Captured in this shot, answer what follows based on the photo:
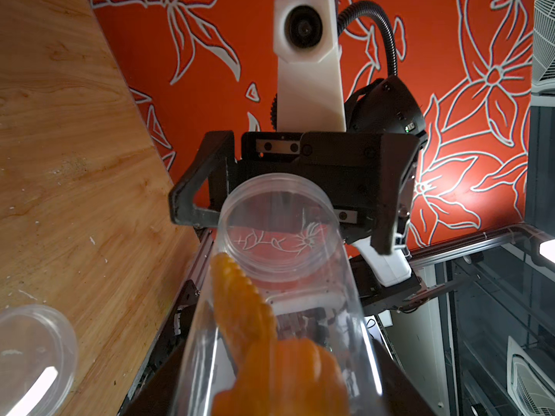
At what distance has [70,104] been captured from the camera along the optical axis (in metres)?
0.390

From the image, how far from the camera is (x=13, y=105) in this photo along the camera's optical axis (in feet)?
0.999

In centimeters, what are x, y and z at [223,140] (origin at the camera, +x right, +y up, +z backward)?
(-3.6, 4.3, -17.4)

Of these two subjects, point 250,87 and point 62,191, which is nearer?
point 62,191

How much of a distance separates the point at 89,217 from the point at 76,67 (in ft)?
0.814

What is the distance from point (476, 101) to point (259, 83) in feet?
1.820

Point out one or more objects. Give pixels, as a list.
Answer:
- jar [277,294]

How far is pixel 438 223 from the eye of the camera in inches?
31.28

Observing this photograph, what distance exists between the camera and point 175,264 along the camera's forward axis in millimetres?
553

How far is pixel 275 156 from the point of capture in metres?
0.204

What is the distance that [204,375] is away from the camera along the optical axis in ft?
0.249

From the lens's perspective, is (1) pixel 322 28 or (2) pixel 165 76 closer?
(1) pixel 322 28

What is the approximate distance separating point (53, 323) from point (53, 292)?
0.541ft

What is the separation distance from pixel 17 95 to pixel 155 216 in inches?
10.70

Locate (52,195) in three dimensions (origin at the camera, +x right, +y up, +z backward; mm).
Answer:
(-283, 15, -322)

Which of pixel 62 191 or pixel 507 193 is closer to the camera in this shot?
pixel 62 191

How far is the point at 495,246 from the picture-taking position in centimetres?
79.5

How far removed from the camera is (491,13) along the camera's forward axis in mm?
593
